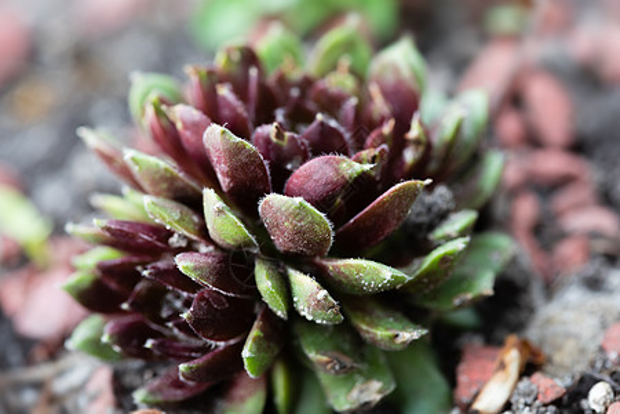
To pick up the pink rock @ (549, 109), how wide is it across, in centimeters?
0.7
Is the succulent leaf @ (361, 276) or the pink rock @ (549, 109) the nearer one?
succulent leaf
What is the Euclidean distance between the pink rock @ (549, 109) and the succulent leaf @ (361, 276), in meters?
0.064
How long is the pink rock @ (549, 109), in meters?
0.012
